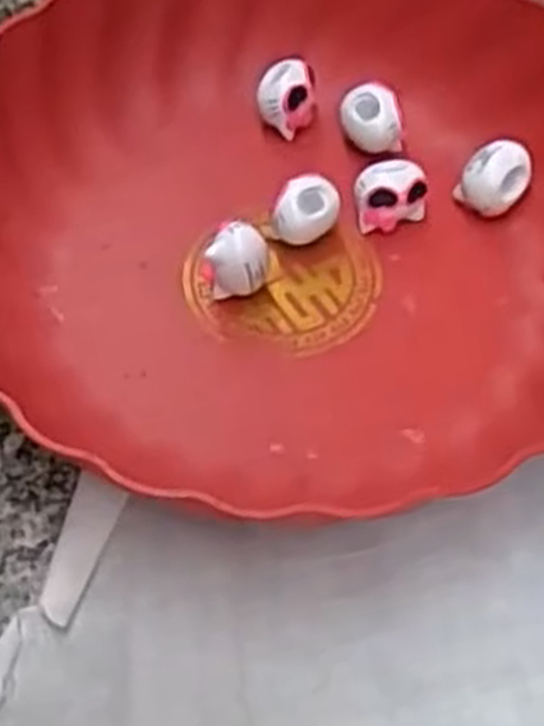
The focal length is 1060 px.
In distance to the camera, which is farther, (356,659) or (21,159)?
(21,159)

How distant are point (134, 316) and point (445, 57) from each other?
159 millimetres

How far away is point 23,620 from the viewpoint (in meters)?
0.318

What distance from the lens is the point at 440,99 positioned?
0.438m

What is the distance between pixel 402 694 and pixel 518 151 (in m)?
0.206

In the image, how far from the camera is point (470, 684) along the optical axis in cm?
30.9

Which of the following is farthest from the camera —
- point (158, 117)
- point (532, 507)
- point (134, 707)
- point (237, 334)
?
point (158, 117)

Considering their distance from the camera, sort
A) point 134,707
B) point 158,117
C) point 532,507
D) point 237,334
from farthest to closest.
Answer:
point 158,117
point 237,334
point 532,507
point 134,707

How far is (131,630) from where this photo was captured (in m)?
0.317

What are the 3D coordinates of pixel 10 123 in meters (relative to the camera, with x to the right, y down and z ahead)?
(-0.097, -0.086, 0.405)

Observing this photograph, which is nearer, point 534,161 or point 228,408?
point 228,408

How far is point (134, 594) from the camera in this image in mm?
324

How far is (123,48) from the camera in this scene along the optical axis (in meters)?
0.437

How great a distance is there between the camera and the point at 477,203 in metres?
0.413

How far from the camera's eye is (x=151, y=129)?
44.4cm

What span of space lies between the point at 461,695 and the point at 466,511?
0.205 ft

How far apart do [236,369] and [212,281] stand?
0.111ft

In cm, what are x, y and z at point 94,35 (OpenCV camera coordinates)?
(-6.9, -12.4, 43.1)

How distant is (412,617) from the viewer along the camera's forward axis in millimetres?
319

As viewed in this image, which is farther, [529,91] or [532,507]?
[529,91]

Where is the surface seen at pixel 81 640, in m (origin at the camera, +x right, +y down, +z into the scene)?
(-0.058, 0.085, 0.315)

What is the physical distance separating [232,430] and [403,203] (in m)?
0.107

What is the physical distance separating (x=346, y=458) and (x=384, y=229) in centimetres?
9.8
